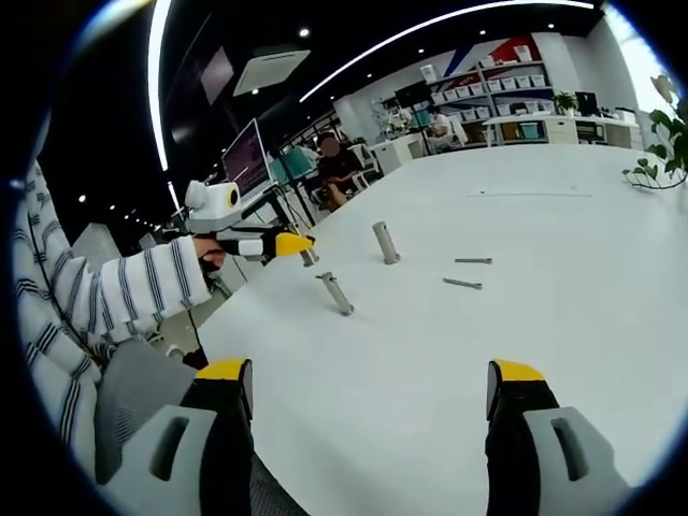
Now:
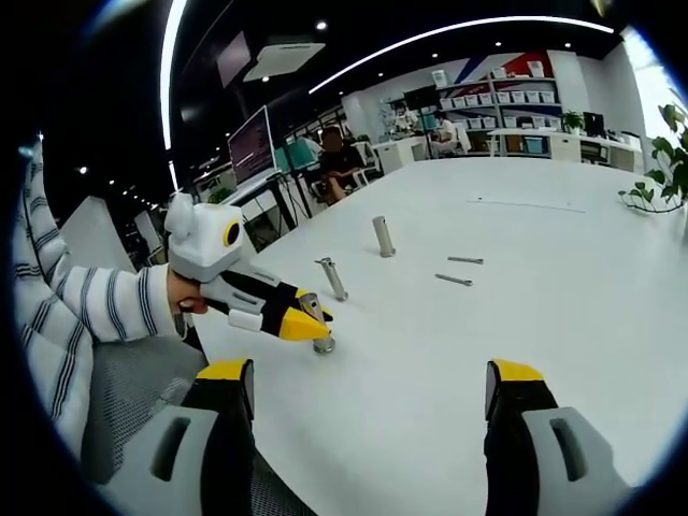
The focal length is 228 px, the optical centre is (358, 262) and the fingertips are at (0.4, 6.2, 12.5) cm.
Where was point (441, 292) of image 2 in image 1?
[449, 297]
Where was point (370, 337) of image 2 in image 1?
[376, 350]
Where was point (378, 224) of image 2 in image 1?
[379, 230]
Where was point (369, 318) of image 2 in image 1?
[375, 331]
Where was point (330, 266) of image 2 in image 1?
[331, 281]
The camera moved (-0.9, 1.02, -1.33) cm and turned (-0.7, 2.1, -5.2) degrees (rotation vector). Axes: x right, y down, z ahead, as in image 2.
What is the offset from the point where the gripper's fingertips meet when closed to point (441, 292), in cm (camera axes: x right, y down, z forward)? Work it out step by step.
In image 1: (449, 297)
Lens distortion: too large to triangulate
Estimated depth ≈ 26.0 cm
Right of the camera ≈ 10.0 cm
Down from the camera ≈ 3.6 cm
Offset = (right, down, depth) - fingertips = (10.0, 3.6, 26.0) - (0.4, 6.2, 12.5) = (9.6, -2.6, 13.5) cm
If I closed now, would that point be between the fingertips? no
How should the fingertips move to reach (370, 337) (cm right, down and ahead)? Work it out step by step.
In image 1: (376, 350)
Lens distortion: too large to triangulate
Estimated depth ≈ 23.7 cm
Right of the camera ≈ 1.2 cm
Down from the camera ≈ 8.0 cm
Offset = (right, down, depth) - fingertips = (1.2, 8.0, 23.7) - (0.4, 6.2, 12.5) = (0.8, 1.8, 11.2) cm
If I closed now, would that point be between the fingertips? no
